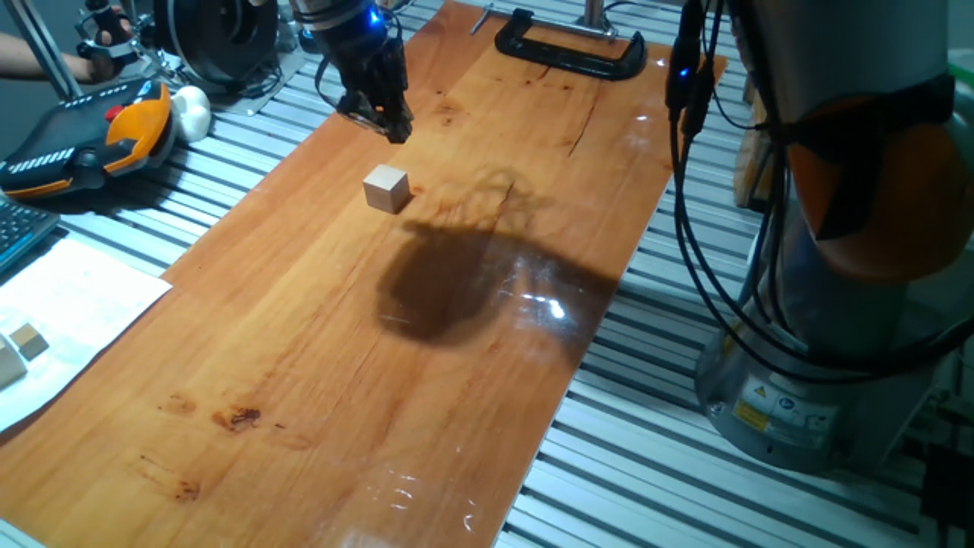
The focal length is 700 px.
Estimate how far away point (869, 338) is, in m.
0.649
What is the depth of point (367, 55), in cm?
73.5
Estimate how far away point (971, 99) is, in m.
0.535
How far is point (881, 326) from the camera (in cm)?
64.9
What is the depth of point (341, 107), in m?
0.758
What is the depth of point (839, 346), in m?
0.652
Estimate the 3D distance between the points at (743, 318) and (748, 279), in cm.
4.1
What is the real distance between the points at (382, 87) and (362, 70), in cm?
3.3
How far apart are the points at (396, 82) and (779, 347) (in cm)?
50.3
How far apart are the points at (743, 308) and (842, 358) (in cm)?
10.5
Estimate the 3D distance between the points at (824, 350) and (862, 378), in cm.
5.0
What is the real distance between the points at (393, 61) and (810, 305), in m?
0.525
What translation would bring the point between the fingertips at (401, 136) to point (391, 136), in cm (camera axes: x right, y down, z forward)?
-0.8, 0.5, -2.4
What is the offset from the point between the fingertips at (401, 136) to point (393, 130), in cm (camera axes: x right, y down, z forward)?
-0.6, -0.2, -2.7
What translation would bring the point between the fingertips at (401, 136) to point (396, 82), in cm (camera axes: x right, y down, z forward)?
0.1, -5.2, -4.8
